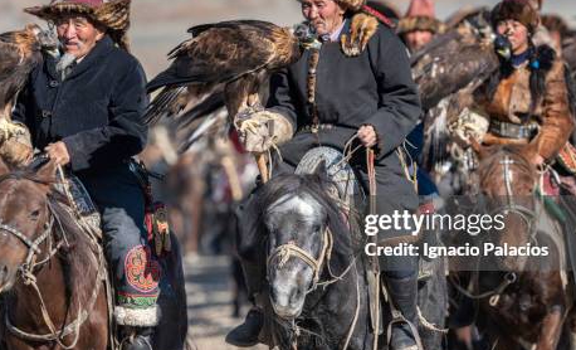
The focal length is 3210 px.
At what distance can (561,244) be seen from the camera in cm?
2010

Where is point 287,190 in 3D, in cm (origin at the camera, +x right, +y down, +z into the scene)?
(0, 8, 1542)

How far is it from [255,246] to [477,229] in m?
4.37

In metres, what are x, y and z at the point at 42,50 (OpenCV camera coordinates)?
(-1.38, -0.69, 17.95)

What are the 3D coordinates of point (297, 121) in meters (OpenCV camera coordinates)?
(0.05, -0.29, 17.22)

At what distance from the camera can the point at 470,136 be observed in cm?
2074

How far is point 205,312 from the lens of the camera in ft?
126

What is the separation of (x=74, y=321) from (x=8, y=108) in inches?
65.0

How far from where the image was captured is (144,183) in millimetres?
17983

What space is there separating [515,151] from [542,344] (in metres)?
1.28

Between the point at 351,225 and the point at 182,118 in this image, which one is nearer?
the point at 351,225

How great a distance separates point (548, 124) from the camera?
20.6 m

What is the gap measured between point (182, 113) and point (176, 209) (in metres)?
36.3

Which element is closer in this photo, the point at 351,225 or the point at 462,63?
the point at 351,225

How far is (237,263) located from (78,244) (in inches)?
707

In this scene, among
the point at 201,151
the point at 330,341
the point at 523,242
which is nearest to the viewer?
the point at 330,341

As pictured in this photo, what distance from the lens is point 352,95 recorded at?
1687 centimetres

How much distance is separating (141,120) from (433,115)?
548 cm

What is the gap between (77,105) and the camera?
56.9 ft

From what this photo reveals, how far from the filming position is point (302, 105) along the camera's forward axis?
1719cm

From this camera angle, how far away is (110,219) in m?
17.3

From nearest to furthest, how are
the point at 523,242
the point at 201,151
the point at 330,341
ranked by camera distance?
the point at 330,341, the point at 523,242, the point at 201,151
